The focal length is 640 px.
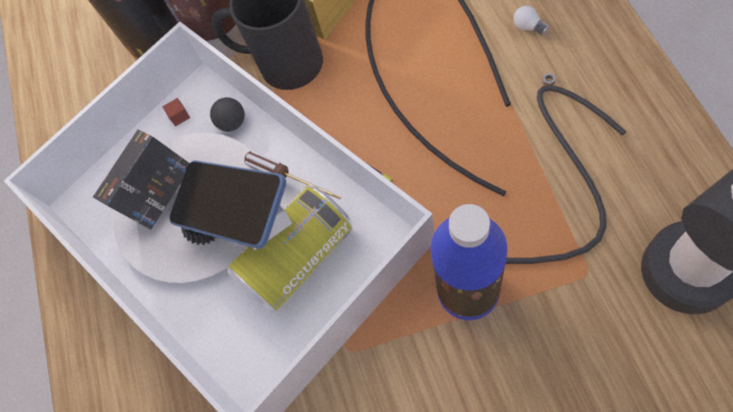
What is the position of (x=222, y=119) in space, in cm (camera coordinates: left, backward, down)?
(16.4, -72.3, -9.8)

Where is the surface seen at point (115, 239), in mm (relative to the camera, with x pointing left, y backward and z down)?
(283, -720, 38)

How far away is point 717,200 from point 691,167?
222mm

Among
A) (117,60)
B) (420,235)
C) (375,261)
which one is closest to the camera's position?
(420,235)

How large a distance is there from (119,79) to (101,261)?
0.671 ft

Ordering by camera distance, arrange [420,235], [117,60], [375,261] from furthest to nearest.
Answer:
[117,60] → [375,261] → [420,235]

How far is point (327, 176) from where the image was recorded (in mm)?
713

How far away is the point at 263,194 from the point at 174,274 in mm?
165

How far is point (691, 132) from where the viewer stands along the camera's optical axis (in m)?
0.676

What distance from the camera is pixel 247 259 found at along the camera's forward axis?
24.32 inches

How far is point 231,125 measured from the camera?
28.70 inches

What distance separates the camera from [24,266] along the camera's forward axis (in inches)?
63.10

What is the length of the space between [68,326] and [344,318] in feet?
1.050

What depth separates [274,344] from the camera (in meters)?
0.647

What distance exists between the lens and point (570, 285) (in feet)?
2.071

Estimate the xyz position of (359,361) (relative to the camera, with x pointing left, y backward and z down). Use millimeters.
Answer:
(7, -632, 154)

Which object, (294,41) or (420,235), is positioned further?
(294,41)

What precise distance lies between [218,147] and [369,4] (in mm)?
261

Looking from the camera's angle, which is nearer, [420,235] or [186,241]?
[420,235]

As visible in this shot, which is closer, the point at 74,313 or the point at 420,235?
the point at 420,235

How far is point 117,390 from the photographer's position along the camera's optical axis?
25.79 inches

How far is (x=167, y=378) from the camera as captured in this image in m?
0.652

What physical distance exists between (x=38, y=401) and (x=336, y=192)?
3.741ft
